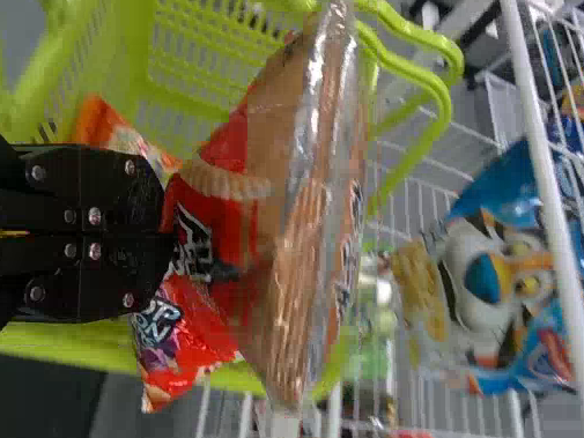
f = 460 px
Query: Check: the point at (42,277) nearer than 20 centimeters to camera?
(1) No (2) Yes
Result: 2
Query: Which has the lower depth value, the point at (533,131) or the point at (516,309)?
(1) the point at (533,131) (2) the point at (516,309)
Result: 1
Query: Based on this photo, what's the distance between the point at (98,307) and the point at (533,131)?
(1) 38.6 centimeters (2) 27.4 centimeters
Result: 2
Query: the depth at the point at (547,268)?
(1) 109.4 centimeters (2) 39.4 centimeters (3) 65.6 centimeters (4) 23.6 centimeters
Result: 2
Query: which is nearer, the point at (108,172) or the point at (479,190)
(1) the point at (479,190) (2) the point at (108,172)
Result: 2
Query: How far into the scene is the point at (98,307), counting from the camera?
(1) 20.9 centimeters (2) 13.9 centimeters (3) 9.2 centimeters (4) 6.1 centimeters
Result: 2
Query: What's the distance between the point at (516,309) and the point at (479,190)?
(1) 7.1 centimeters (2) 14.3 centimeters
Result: 2
